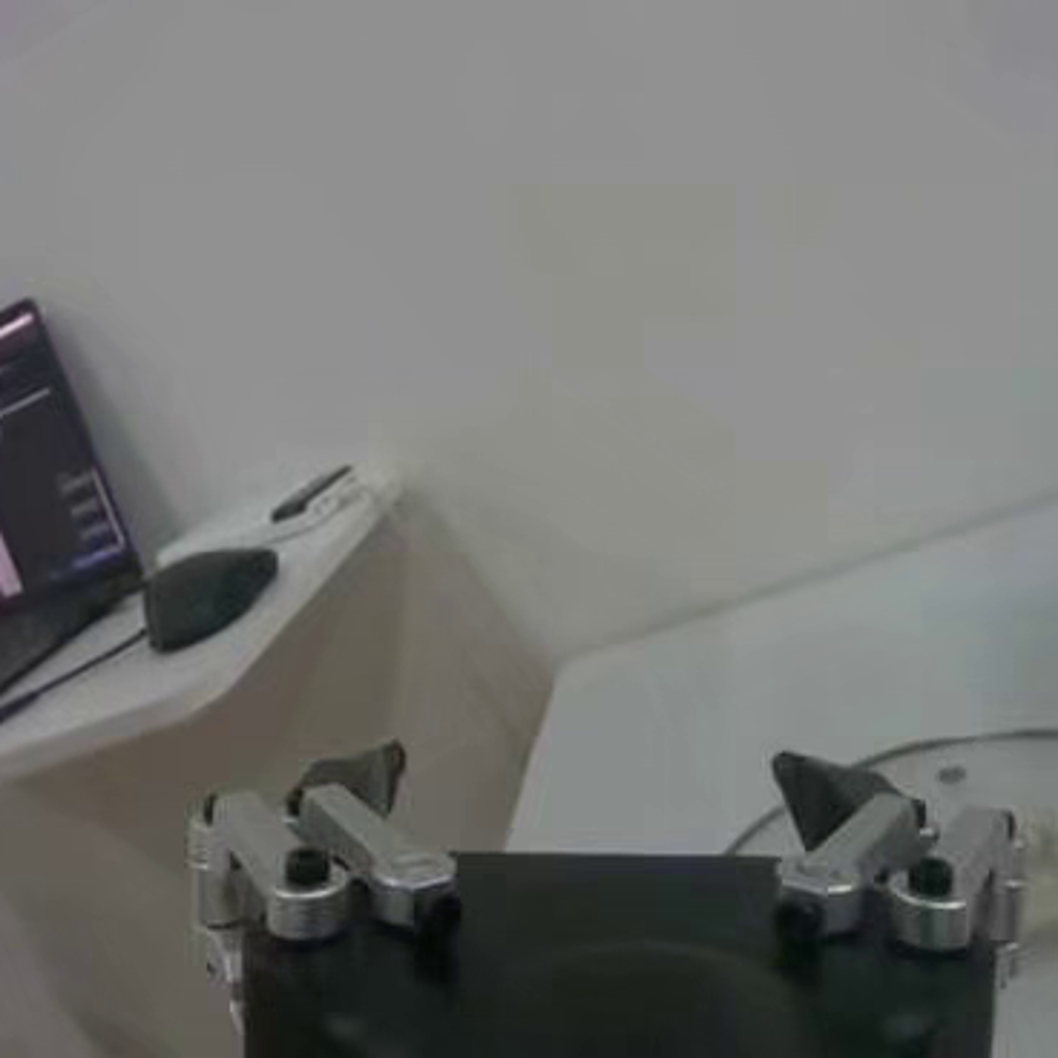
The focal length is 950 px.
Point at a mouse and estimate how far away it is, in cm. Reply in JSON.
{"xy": [202, 590], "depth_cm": 55.9}
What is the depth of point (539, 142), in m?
0.677
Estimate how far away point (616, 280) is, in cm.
70.3
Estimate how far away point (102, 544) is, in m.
0.817
